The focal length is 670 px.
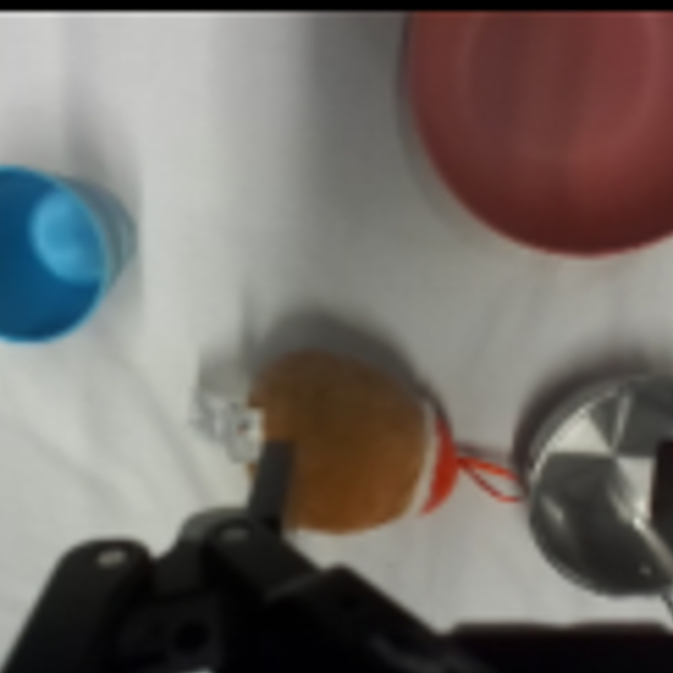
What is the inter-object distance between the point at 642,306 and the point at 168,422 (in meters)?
0.29

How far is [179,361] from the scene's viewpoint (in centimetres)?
40.1

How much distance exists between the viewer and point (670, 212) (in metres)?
0.33

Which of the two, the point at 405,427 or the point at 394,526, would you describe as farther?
the point at 394,526

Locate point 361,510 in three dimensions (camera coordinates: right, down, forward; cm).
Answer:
(1.3, 9.0, 33.9)

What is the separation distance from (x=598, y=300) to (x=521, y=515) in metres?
0.15

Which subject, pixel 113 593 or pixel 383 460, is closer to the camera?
pixel 113 593

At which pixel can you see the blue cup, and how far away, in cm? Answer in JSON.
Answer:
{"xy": [24, 250], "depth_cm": 37.4}

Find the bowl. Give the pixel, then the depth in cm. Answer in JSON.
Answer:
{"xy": [604, 124], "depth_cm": 35.8}

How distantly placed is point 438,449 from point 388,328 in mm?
77

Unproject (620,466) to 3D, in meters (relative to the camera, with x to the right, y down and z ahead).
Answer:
(0.169, 0.077, 0.388)

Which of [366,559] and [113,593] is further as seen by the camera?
[366,559]

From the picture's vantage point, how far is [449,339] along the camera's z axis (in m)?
0.40

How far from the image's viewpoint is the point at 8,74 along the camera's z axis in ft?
1.19

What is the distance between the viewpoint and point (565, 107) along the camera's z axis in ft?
1.17

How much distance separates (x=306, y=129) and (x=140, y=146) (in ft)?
0.29

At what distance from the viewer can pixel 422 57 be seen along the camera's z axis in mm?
334

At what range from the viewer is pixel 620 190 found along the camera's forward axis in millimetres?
352

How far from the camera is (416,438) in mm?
343
